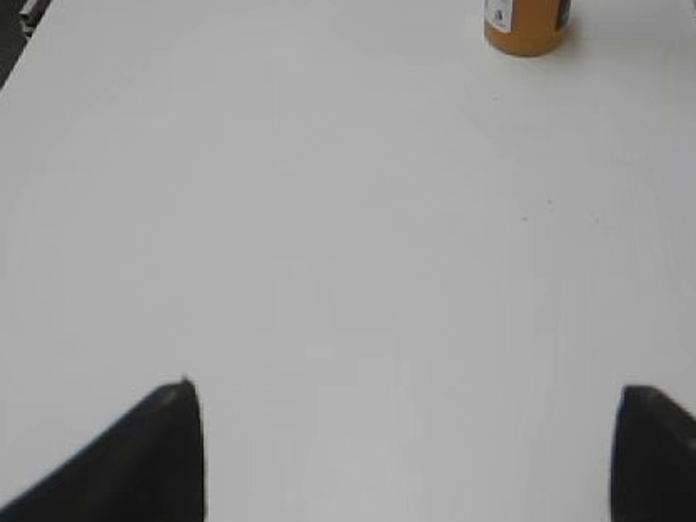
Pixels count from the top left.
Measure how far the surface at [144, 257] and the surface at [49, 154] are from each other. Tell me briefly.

Just about 9.6cm.

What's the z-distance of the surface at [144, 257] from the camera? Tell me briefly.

It's roughly 40.7cm from the lens.

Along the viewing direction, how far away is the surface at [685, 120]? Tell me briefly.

Estimated at 44.4cm.

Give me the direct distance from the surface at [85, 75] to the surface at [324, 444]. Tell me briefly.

The distance is about 28.0cm.

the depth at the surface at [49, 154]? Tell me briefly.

The camera is 45.4cm from the surface at [49, 154].

